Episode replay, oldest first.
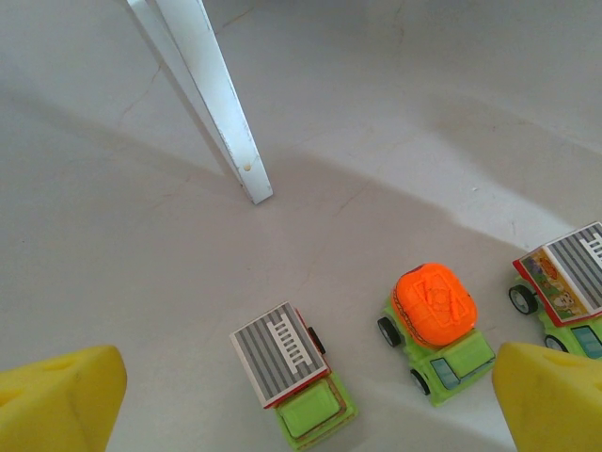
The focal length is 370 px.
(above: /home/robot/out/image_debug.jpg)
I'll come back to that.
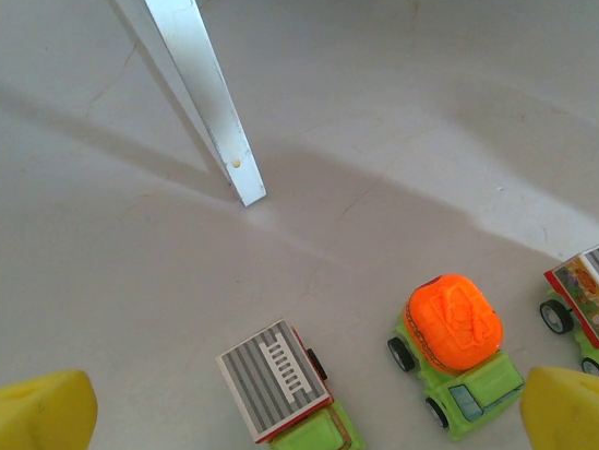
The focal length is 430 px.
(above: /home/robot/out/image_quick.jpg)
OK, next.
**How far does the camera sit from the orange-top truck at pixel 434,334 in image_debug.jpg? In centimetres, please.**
13.1 centimeters.

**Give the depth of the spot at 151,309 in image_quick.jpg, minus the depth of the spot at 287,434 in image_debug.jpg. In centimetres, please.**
4.3 centimeters.

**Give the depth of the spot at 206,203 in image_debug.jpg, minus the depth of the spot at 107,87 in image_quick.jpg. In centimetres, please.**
-3.7 centimeters.

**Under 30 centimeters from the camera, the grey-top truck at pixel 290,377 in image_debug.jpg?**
Yes.

